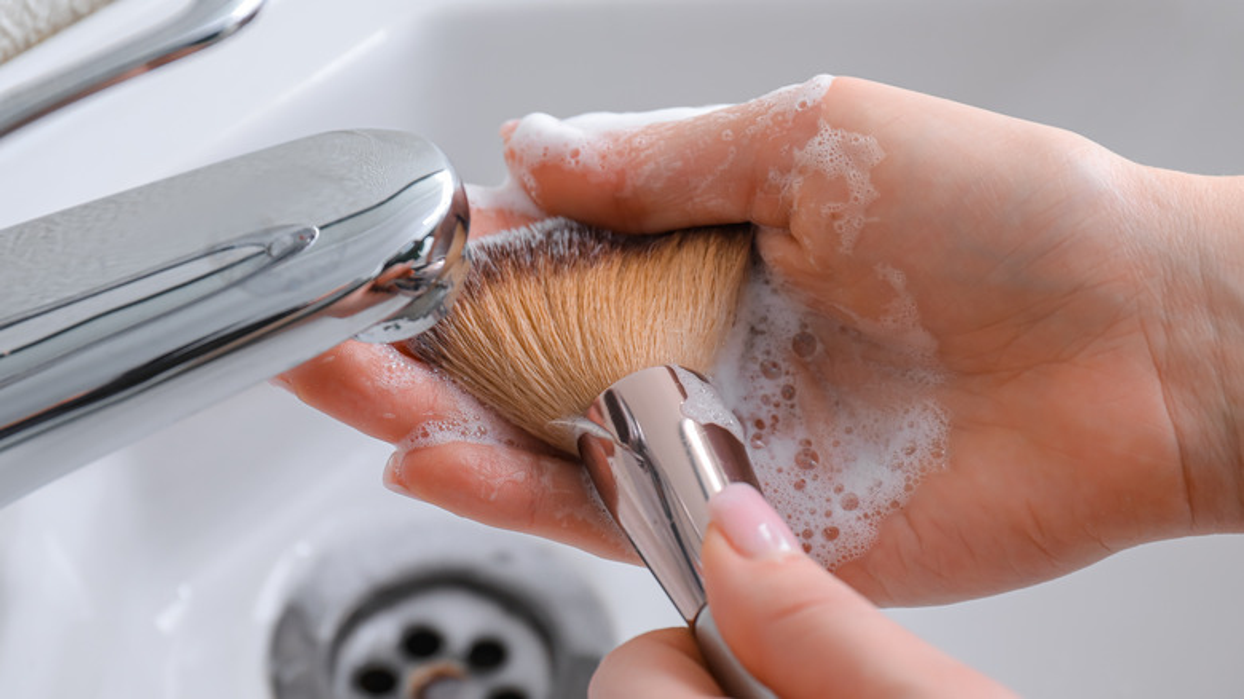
Relative to the camera, the makeup brush at 582,315 sits at a depth of 24.0cm.
